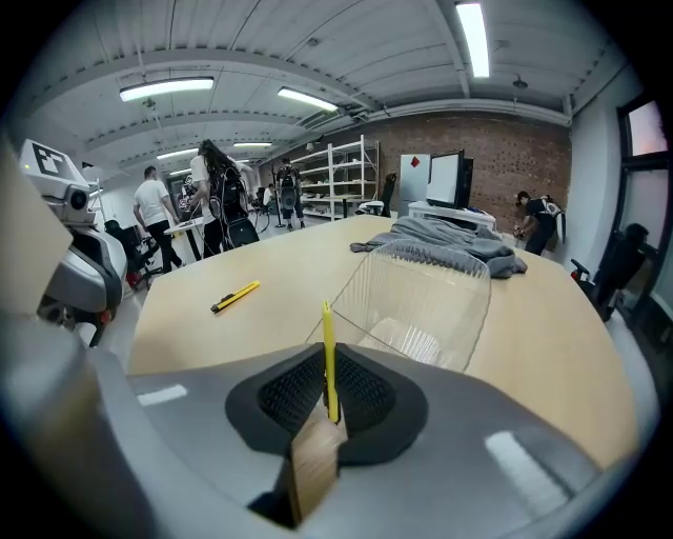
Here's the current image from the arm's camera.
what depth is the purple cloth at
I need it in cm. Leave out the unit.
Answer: No purple cloth visible
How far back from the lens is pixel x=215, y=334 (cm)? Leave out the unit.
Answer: 19.4
